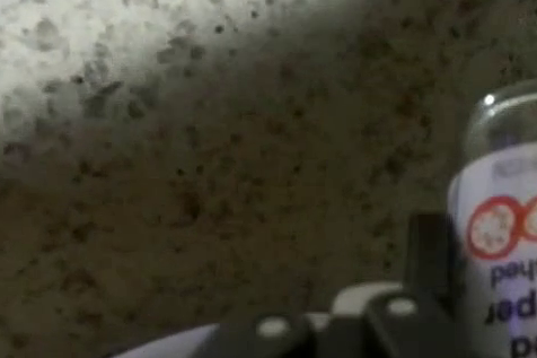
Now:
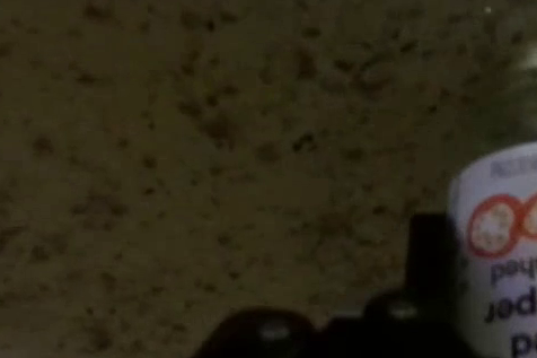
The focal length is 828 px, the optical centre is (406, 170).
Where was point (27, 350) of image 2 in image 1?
[128, 229]
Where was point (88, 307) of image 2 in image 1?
[178, 168]
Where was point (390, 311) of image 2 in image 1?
on the gripper
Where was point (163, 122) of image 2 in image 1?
out of view
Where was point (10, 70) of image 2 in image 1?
out of view
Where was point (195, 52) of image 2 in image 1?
out of view
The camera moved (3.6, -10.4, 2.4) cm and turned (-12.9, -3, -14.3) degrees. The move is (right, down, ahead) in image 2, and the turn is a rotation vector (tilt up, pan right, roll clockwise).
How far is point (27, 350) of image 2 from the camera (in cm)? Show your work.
In image 1: (128, 229)
Lens distortion: small
With the camera's turn undone = (128, 229) rotated by (12.9, 3, 14.3) degrees = (188, -22)
Shift in y = -22 − 350 = -372 px
Pixels from centre = -22 − 170 = -192 px
Depth = (focal length × move down − pixels from centre × move ahead) / shift = (828 × (-10.4) − (-192) × 2.4) / (-372) = (-8611.2 − (-460.8)) / (-372) = -8150.4 / (-372) = 21.9 cm
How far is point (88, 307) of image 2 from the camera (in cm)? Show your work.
In image 1: (178, 168)
Lens distortion: small
With the camera's turn undone = (178, 168) rotated by (12.9, 3, 14.3) degrees = (248, -71)
Shift in y = -71 − 307 = -378 px
Pixels from centre = -71 − 170 = -241 px
Depth = (focal length × move down − pixels from centre × move ahead) / shift = (828 × (-10.4) − (-241) × 2.4) / (-378) = (-8611.2 − (-578.4)) / (-378) = -8032.8 / (-378) = 21.3 cm
